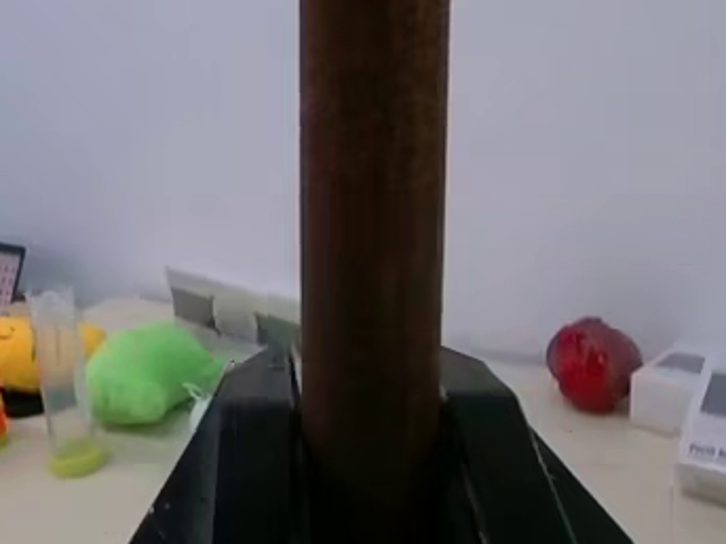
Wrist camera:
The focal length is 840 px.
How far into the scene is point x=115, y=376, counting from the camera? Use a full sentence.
The z-distance from the camera to point x=115, y=376 is 55.7 cm.
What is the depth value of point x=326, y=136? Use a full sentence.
In camera coordinates, point x=326, y=136 has a depth of 6.8 cm.
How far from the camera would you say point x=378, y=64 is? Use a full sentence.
Seen from the camera, point x=378, y=64 lies at a depth of 6.7 cm.
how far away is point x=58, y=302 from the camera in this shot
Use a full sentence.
The distance from the camera to point x=58, y=302 is 50.4 cm.
